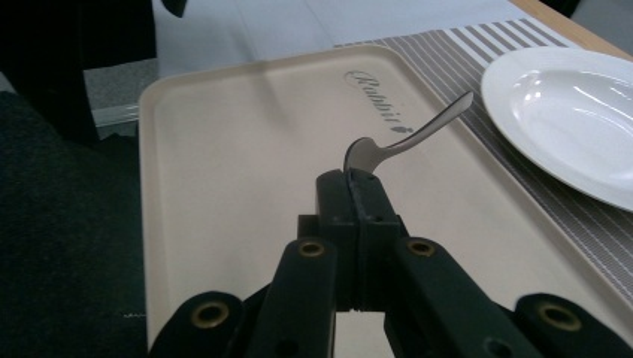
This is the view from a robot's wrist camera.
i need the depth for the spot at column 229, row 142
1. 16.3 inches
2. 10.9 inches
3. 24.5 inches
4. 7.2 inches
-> 2
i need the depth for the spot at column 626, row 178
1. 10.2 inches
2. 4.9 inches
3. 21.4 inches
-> 1
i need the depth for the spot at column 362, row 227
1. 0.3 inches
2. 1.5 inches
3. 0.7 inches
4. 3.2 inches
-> 4
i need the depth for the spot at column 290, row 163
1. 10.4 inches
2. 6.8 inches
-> 1
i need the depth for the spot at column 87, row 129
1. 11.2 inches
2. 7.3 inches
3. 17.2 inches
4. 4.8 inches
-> 3
